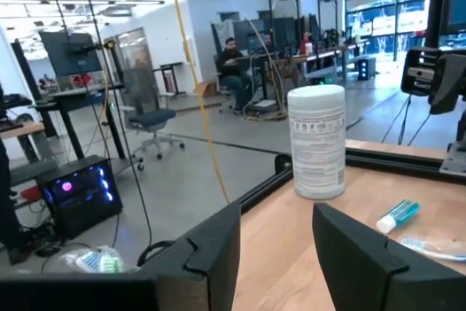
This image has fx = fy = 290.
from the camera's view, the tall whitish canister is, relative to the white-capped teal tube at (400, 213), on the left.
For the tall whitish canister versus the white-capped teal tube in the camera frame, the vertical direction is up.
